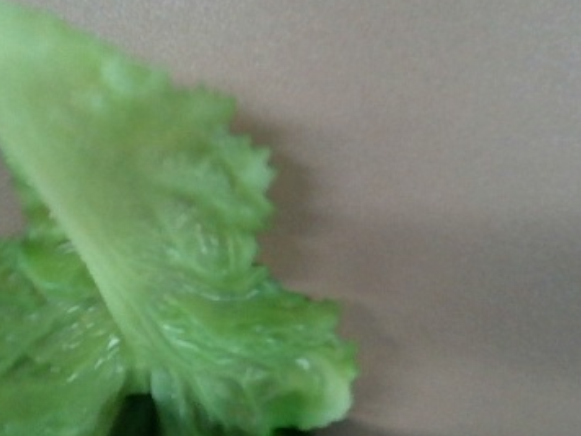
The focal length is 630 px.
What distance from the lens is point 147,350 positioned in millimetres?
134

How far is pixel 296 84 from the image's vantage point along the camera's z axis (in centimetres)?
14.0

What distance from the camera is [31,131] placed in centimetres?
13.2

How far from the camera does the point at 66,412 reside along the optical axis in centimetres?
13.6

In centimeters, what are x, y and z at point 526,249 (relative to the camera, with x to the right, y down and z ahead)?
(5.2, 0.7, 14.1)

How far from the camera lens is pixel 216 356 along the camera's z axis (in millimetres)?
132

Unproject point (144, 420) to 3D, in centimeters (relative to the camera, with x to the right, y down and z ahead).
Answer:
(-3.1, 4.3, 13.5)

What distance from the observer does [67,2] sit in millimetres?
142

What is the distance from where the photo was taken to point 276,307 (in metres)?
0.134

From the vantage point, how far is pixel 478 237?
14.1 centimetres

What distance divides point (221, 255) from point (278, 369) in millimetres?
27

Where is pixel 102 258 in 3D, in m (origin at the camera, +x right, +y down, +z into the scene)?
(-0.040, 0.009, 0.132)

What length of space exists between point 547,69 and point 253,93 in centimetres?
6.3

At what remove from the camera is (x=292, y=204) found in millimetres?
144

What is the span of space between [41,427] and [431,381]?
0.088 m

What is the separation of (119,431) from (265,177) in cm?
6.1

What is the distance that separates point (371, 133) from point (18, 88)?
0.255 feet

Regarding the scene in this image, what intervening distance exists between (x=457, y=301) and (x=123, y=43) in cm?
9.6
